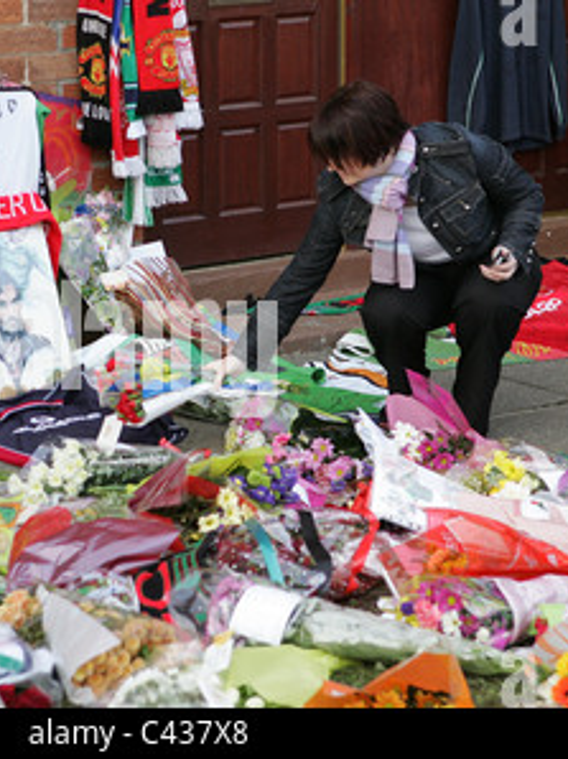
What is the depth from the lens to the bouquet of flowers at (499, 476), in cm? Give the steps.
Edge pixels: (464, 482), (544, 482)
Physical size across the view ≈ 21.3 cm
Apparent size = 544 - 464 = 80 px
Focal length ≈ 1610 px
Depth = focal length × physical size / apparent size = 1610 × 21.3 / 80 = 428.7 cm
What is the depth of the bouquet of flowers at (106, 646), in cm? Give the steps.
Edge pixels: (45, 638), (182, 638)
Physical size across the view ≈ 27.0 cm
Apparent size = 182 - 45 = 137 px
Depth = focal length × physical size / apparent size = 1610 × 27.0 / 137 = 317.3 cm
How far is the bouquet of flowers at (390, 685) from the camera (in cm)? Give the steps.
Edge pixels: (305, 702), (474, 702)
Physical size across the view ≈ 32.1 cm
Apparent size = 474 - 305 = 169 px
Depth = focal length × physical size / apparent size = 1610 × 32.1 / 169 = 305.8 cm
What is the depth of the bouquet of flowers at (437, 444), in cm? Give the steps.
Edge pixels: (390, 431), (472, 449)
Physical size across the view ≈ 23.0 cm
Apparent size = √((472 - 390)² + (449 - 431)²) = 84 px
Depth = focal length × physical size / apparent size = 1610 × 23.0 / 84 = 440.8 cm
